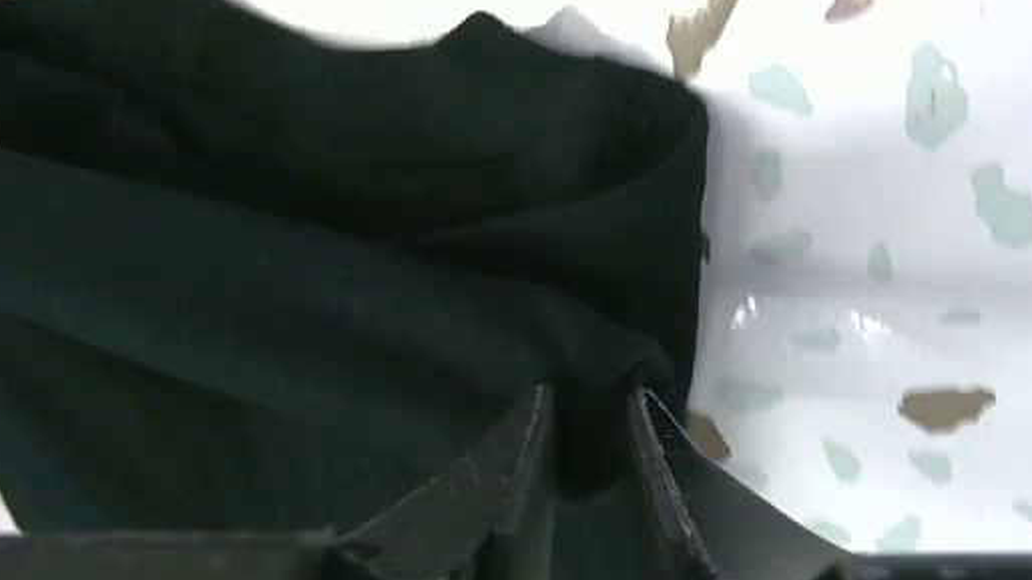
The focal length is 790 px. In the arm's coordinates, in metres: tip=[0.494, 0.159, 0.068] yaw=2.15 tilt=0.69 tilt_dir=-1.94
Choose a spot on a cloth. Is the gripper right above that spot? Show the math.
Cloth: pixel (298, 255)
Where the gripper would land: (607, 385)
Error right in the image ≈ -0.078 m
Error up in the image ≈ 0.018 m
Image right, in the arm's axes = (cos(yaw), sin(yaw)) = (cos(2.15), sin(2.15)) = (-0.547, 0.837)
Image up, in the arm's axes = (-sin(yaw), cos(yaw)) = (-0.837, -0.547)
Move = error right × image right + error up × image up = -0.078 × (-0.547, 0.837) + 0.018 × (-0.837, -0.547) = (0.028, -0.075) m
New position = tip + move = (0.494, 0.159) + (0.028, -0.075) = (0.522, 0.084) m
Length of the move = √(0.028² + (-0.075)²) = 0.080 m
Lined up (within 0.02 m)? 0.080 ≥ 0.02, so no
